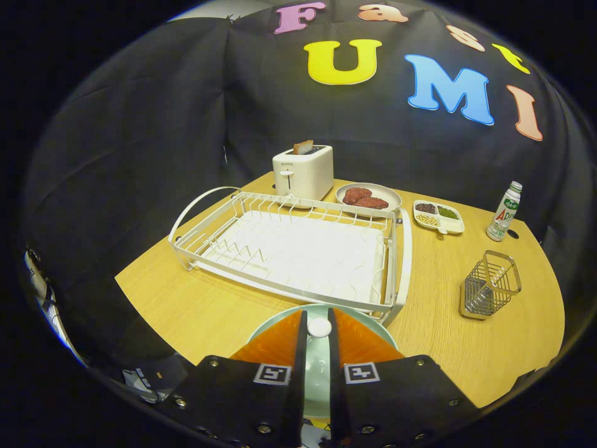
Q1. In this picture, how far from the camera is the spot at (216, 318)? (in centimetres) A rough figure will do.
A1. 28cm

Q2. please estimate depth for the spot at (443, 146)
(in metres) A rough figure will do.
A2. 0.54m

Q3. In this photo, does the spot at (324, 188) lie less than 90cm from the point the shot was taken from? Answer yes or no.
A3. Yes

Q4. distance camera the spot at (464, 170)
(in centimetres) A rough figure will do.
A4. 54cm

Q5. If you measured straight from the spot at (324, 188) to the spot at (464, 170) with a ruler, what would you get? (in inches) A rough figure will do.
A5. 21in

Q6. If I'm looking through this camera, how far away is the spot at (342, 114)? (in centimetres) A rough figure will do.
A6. 65cm

